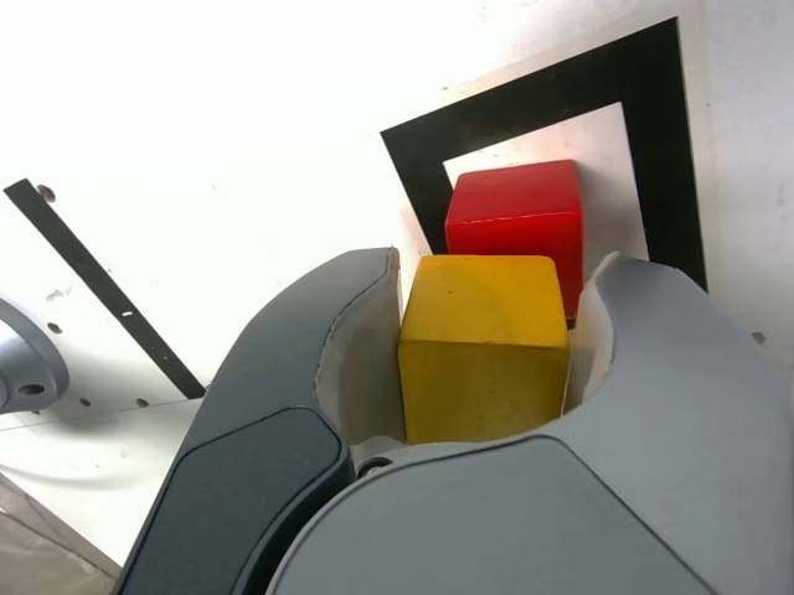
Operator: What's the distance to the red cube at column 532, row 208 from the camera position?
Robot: 144 millimeters
